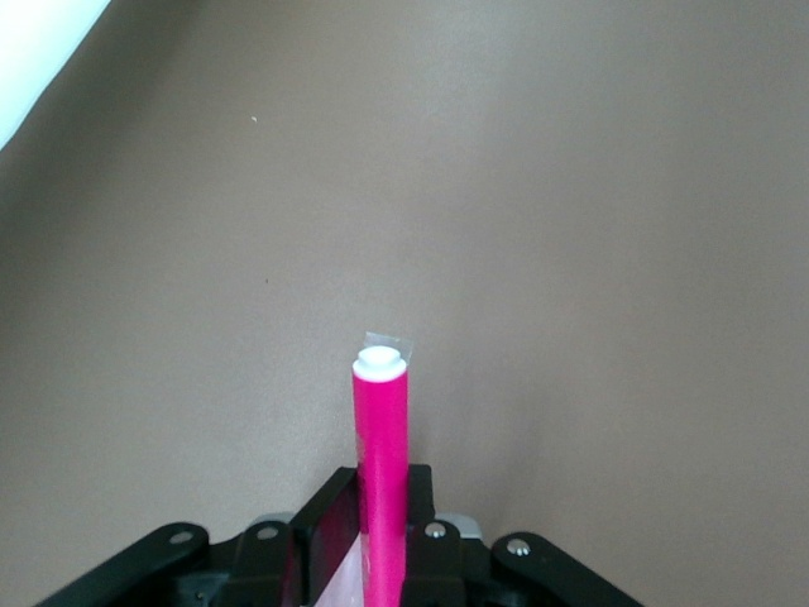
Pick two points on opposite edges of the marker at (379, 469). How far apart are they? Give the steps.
Physical size ≈ 1.4 cm
Edge pixels: (359, 469), (407, 470)
Apparent size = √((407 - 359)² + (470 - 469)²) = 48 px
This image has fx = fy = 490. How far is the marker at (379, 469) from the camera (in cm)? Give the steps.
Depth = focal length × physical size / apparent size = 490 × 1.4 / 48 = 14.3 cm
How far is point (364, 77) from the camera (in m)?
0.36
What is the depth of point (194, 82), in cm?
35.0
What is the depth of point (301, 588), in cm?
9.0
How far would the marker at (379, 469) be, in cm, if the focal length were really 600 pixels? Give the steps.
Depth = focal length × physical size / apparent size = 600 × 1.4 / 48 = 17.5 cm
